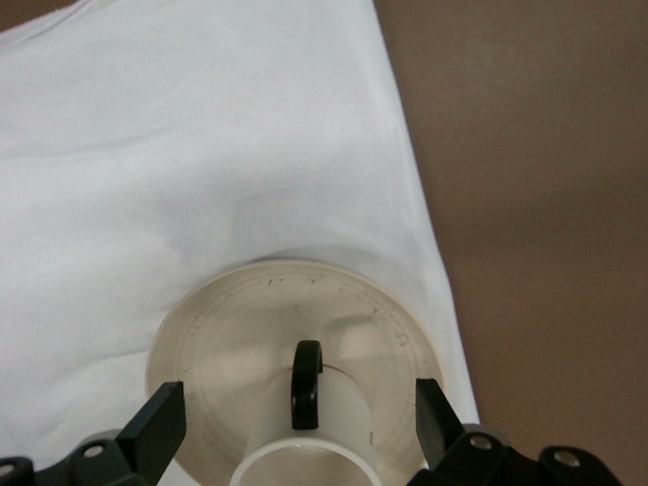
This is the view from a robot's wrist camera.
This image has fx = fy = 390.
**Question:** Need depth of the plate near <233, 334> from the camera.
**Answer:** Maybe 303 millimetres.

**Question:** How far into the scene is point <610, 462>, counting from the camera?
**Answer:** That's 330 millimetres.

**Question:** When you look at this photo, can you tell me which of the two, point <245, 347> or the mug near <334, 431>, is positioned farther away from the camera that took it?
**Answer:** Point <245, 347> is further away.

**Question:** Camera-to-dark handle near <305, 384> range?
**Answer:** It's about 235 millimetres away.

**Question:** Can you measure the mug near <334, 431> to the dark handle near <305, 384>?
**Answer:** Straight line: 35 millimetres.

